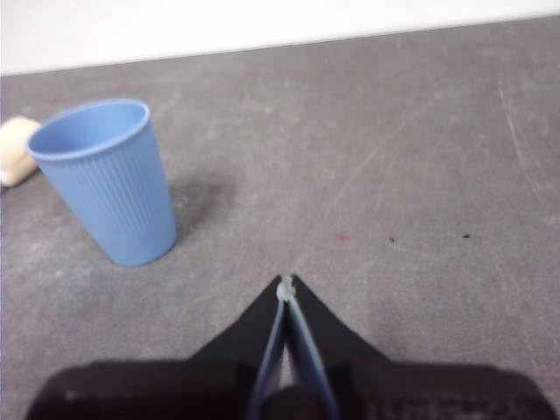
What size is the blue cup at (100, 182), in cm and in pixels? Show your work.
Physical size ≈ 12.4 cm
Edges: (82, 106), (121, 265)
Size in the image = √((121 − 82)² + (265 − 106)²) = 164 px
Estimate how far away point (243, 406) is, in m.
0.064
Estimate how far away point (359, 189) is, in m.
0.348
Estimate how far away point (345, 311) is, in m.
0.252
